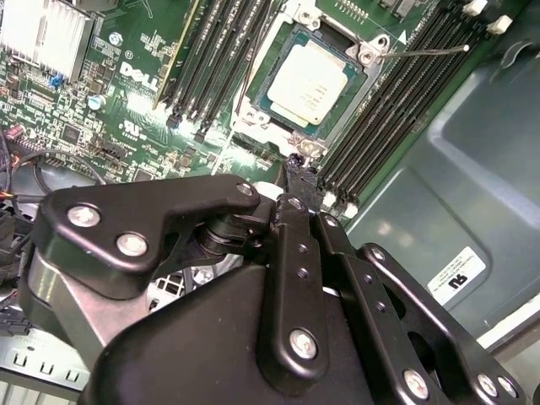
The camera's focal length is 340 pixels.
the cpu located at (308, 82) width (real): 4.3 cm
